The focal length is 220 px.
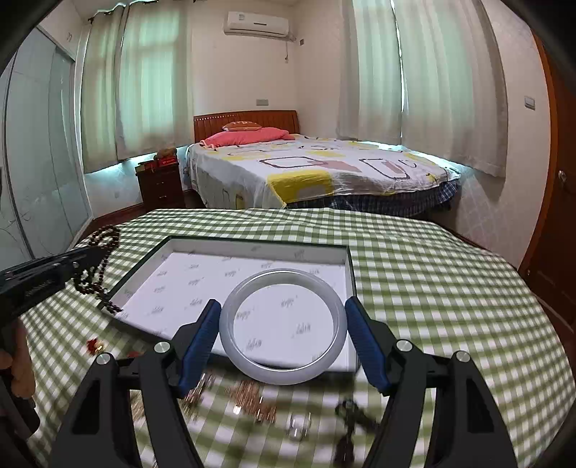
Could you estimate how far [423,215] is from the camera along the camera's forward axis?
1.089 m

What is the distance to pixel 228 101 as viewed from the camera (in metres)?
2.184

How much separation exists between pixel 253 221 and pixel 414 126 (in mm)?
1581

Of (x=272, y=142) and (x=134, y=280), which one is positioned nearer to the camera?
(x=134, y=280)

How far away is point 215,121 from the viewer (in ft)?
7.130

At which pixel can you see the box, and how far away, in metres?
(351,273), 0.286 metres

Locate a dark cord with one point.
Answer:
[351,421]

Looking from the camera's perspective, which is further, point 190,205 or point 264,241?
point 190,205

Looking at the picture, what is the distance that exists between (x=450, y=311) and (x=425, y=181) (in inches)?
39.82

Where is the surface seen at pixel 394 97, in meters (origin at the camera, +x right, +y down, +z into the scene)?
(0.913, -1.210, 1.304)

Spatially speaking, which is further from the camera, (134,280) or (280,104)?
(280,104)

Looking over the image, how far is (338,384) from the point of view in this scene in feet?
0.588

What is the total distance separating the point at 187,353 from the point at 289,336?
179mm

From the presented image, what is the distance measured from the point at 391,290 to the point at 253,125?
2.317 meters

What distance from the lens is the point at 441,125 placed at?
3.427ft

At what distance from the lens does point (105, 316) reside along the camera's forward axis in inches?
9.68

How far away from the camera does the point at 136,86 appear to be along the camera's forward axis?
1466mm

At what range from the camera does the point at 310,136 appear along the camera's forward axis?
2544 mm

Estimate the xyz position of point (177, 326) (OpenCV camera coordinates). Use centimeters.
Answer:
(-13.2, 10.0, 24.5)

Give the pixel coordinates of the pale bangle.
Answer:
(284, 325)
